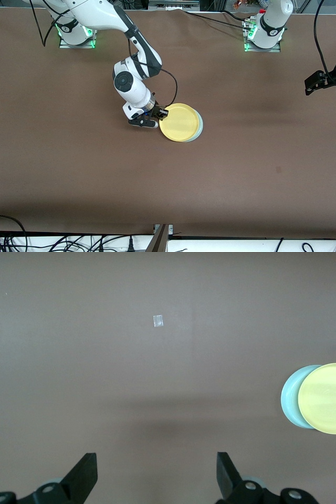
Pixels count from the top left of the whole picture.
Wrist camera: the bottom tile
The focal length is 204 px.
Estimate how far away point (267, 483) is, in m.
0.598
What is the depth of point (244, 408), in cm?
57.2
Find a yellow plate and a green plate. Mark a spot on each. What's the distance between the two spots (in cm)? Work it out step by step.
Yellow plate: at (320, 399), depth ≈ 53.9 cm
Green plate: at (290, 396), depth ≈ 54.6 cm
Gap in the image plane ≈ 7.7 cm
Depth gap = 54.6 - 53.9 = 0.7 cm
Straight-line distance = sqrt(gap in the image plane^2 + depth gap^2) = sqrt(7.7^2 + 0.7^2) = 7.7 cm
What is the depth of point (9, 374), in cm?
58.5
